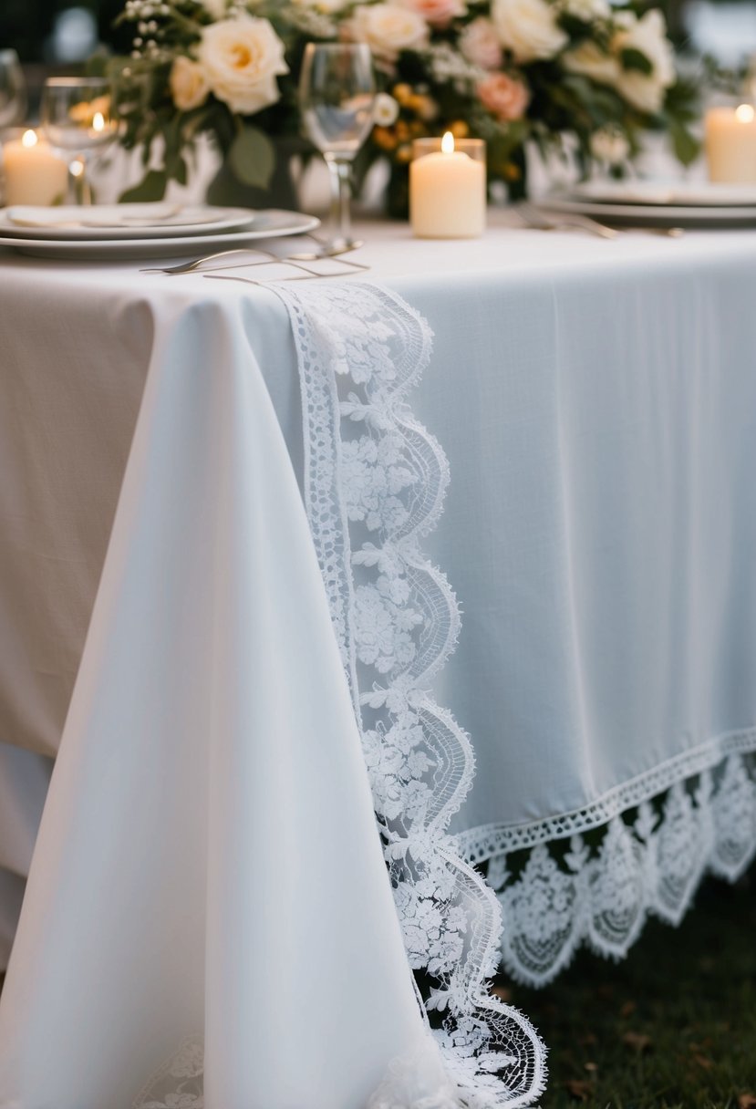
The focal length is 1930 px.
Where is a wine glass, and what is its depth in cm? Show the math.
Location: (337, 118)
Edge pixels: (335, 45), (341, 248)
Size in the image = sqrt((341 - 335)**2 + (248 - 45)**2) = 203 px
Actual size ~ 18.1 cm
Depth = focal length * actual size / size in the image = 1930 * 18.1 / 203 = 172.1 cm
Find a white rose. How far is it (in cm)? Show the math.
Location: (655, 55)
Edge pixels: (646, 111), (647, 11)
Size in the image = sqrt((647 - 646)**2 + (111 - 11)**2) = 100 px
Actual size ~ 10.6 cm
Depth = focal length * actual size / size in the image = 1930 * 10.6 / 100 = 204.6 cm
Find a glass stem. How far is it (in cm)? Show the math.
Location: (340, 198)
Edge pixels: (338, 159), (343, 242)
Size in the image = sqrt((343 - 338)**2 + (242 - 159)**2) = 83 px
Actual size ~ 7.6 cm
Depth = focal length * actual size / size in the image = 1930 * 7.6 / 83 = 176.7 cm
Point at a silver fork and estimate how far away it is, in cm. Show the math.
Location: (248, 264)
Edge pixels: (139, 271), (368, 266)
Size in the image = sqrt((368 - 139)**2 + (271 - 266)**2) = 229 px
Actual size ~ 17.9 cm
Depth = focal length * actual size / size in the image = 1930 * 17.9 / 229 = 150.9 cm
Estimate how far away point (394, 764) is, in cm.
145.7
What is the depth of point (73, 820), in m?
1.375
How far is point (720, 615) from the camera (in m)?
1.748
